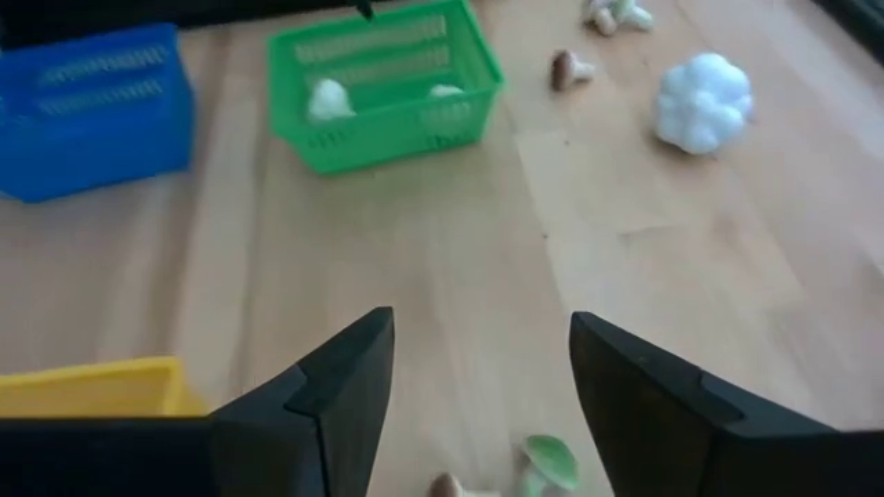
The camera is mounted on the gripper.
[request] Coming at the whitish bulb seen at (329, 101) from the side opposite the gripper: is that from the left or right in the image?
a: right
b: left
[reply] b
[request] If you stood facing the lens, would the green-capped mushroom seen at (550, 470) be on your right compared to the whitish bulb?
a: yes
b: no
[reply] b
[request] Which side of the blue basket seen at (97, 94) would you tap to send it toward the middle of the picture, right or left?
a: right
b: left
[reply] b
